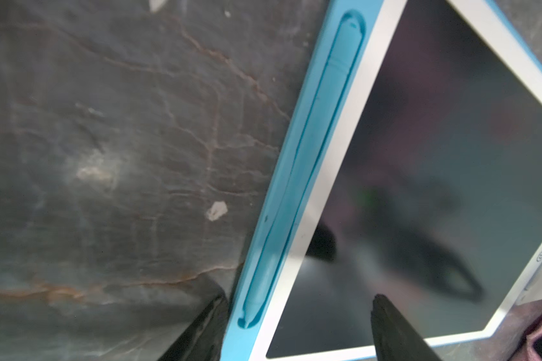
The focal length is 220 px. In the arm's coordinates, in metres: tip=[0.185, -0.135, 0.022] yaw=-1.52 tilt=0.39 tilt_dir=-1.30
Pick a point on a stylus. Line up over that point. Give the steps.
Stylus: pixel (347, 41)
Spot straight below the gripper: (288, 293)
Error right in the picture ≈ 0.023 m
Error up in the picture ≈ 0.099 m
Picture right, in the arm's axes = (cos(yaw), sin(yaw)) = (cos(-1.52), sin(-1.52)) = (0.051, -0.999)
Picture up, in the arm's axes = (-sin(yaw), cos(yaw)) = (0.999, 0.051)
Move = error right × picture right + error up × picture up = 0.023 × (0.051, -0.999) + 0.099 × (0.999, 0.051) = (0.100, -0.018) m
Goal = tip + move = (0.185, -0.135) + (0.100, -0.018) = (0.285, -0.153) m
Length of the move = √(0.100² + (-0.018)²) = 0.102 m
Lined up to begin with (within 0.02 m)? 0.102 ≥ 0.02, so no
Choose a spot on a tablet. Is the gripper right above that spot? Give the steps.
Tablet: pixel (435, 179)
Spot straight below the gripper: (288, 293)
Error right in the picture ≈ 0.080 m
Error up in the picture ≈ 0.045 m
Picture right, in the arm's axes = (cos(yaw), sin(yaw)) = (cos(-1.52), sin(-1.52)) = (0.051, -0.999)
Picture up, in the arm's axes = (-sin(yaw), cos(yaw)) = (0.999, 0.051)
Move = error right × picture right + error up × picture up = 0.080 × (0.051, -0.999) + 0.045 × (0.999, 0.051) = (0.049, -0.078) m
Goal = tip + move = (0.185, -0.135) + (0.049, -0.078) = (0.234, -0.213) m
Length of the move = √(0.049² + (-0.078)²) = 0.092 m
Lined up (within 0.02 m)? 0.092 ≥ 0.02, so no
